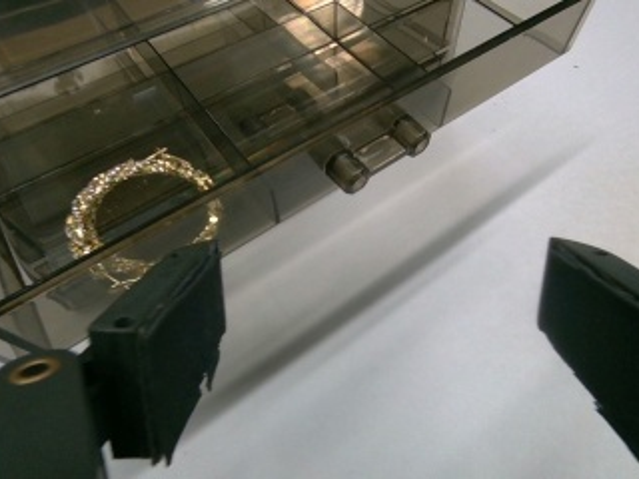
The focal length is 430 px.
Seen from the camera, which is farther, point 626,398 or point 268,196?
point 268,196

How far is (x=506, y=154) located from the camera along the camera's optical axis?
24.1 centimetres

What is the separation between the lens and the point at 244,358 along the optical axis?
184mm

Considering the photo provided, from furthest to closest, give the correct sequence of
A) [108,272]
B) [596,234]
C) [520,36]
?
[596,234] > [520,36] > [108,272]

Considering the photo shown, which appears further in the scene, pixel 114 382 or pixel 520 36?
pixel 520 36

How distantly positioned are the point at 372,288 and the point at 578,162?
0.142 m

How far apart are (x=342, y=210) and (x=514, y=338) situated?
10.1cm

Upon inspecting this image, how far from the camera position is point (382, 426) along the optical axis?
0.545 ft

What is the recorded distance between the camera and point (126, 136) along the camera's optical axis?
0.525 ft

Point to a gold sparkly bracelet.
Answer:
[114, 204]

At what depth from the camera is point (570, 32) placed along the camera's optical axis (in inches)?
6.57

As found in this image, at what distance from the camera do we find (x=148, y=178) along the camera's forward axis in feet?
0.476

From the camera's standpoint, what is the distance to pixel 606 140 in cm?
24.3

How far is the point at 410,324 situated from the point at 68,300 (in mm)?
132

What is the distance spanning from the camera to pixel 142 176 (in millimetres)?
145

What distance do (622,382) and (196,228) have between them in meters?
0.095

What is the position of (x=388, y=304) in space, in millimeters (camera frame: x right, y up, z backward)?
(31, -29, -194)

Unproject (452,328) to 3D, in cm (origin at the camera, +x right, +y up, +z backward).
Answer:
(5.8, -3.9, -18.7)
